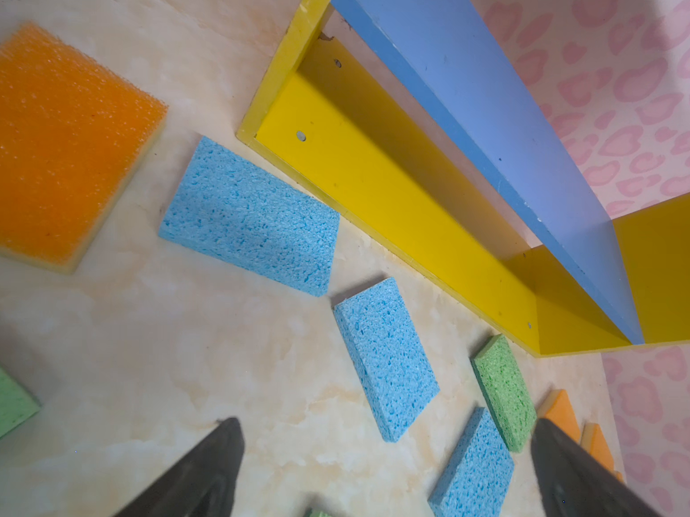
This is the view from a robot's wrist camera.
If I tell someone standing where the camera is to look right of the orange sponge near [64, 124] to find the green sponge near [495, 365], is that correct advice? yes
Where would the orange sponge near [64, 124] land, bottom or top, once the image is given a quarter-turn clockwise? top
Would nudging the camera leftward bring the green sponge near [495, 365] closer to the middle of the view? no
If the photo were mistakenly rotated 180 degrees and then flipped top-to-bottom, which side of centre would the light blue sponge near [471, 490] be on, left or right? left
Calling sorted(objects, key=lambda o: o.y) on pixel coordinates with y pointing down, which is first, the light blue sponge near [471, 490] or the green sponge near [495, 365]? the green sponge
